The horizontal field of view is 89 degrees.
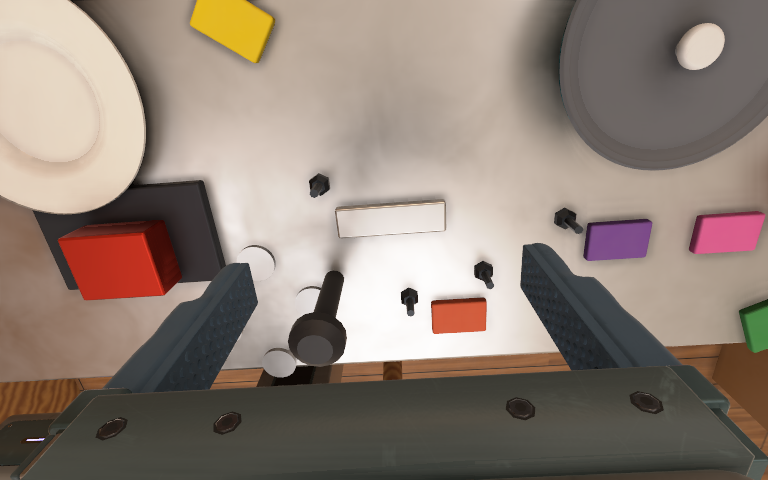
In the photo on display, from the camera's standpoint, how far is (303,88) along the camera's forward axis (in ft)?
0.86

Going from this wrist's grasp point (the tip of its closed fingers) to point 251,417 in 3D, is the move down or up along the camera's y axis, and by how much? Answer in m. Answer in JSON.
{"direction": "down", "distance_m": 0.017}

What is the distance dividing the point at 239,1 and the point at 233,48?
0.087ft

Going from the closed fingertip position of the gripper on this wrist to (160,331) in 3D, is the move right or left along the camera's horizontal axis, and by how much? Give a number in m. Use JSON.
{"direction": "left", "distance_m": 0.068}

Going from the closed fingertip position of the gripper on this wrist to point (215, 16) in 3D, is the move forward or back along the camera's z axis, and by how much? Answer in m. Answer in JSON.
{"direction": "forward", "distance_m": 0.077}

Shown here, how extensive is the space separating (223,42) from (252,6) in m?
0.03

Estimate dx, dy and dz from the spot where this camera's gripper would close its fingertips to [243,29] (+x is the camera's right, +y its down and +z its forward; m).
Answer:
(-0.088, -0.145, 0.080)

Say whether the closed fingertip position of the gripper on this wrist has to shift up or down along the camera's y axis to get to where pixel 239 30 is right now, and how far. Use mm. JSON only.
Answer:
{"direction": "up", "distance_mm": 144}

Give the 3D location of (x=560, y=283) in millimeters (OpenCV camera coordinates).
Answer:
(57, 14, 127)

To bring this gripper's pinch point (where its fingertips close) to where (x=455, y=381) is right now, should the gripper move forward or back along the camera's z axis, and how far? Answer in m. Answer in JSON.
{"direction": "back", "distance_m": 0.090}

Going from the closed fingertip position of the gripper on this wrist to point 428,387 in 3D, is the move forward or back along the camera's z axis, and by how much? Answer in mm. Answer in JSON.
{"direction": "back", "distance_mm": 91}

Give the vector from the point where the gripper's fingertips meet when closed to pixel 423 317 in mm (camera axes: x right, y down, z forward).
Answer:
(33, 51, 170)

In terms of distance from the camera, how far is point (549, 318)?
0.437ft

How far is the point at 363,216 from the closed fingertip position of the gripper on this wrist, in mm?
132

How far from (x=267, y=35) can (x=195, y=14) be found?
0.144 ft

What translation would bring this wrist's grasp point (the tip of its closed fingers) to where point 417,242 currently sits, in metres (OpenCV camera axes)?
(0.025, -0.012, 0.143)

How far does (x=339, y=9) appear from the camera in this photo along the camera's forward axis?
9.65 inches

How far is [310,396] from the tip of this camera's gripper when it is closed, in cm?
9.3

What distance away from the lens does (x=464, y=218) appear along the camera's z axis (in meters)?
0.30

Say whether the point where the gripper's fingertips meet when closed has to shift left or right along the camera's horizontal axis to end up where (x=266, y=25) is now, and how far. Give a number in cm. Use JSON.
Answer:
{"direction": "left", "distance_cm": 7.3}
